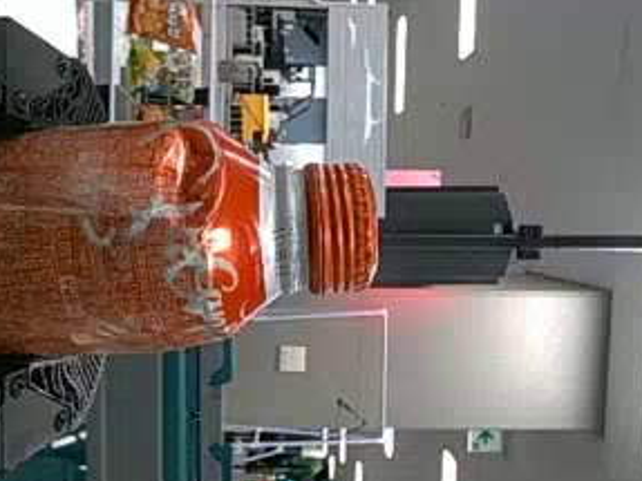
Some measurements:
Comparing the point at (634,312) and the point at (435,461), the smaller distance from the camera belongs to the point at (634,312).
Between the point at (622,242) and the point at (305,428), the distance is 5.2ft.
As far as I can tell, the point at (591,168) is 8.7ft from the camera.
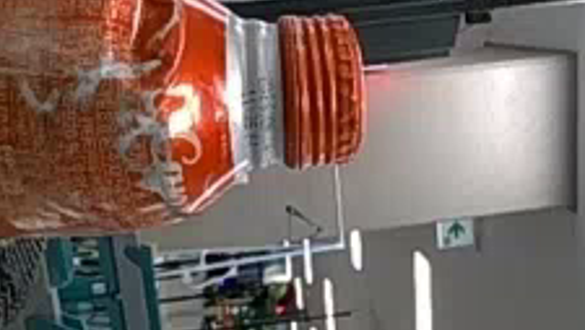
Comparing the point at (578,58) and the point at (544,261), the smaller distance from the camera belongs to the point at (578,58).
Between the point at (295,227) and the point at (505,170), the distance is 3.2ft.
As far as I can tell, the point at (367,115) is 8.0ft from the camera.
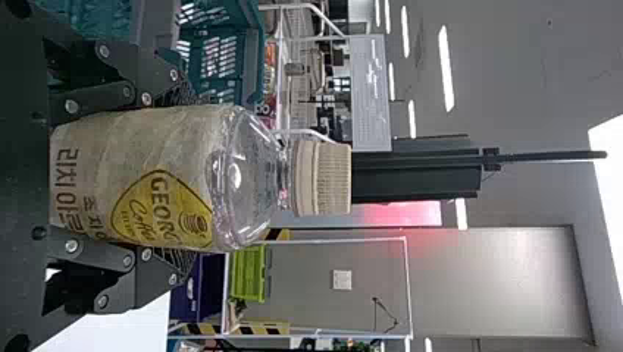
Comparing the point at (343,311) and the point at (453,91), the smaller distance from the camera belongs to the point at (343,311).
Between the point at (607,239) and the point at (462,289), the distance is 2.8ft.
As far as I can tell, the point at (601,97) is 6.1ft from the camera.
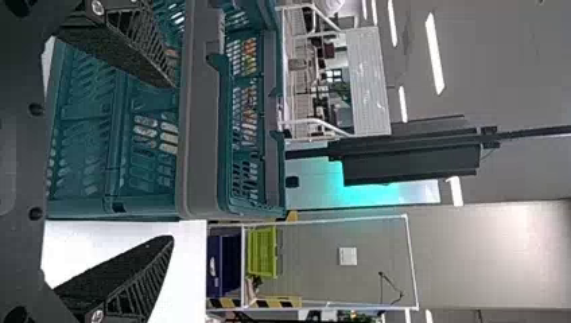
Comparing the point at (228,51) and the point at (345,144), the smaller distance from the camera belongs to the point at (228,51).
Between the point at (228,51) and the point at (358,294), the distance is 6.4ft.
As far as I can tell, the point at (521,250) is 6.4ft from the camera.
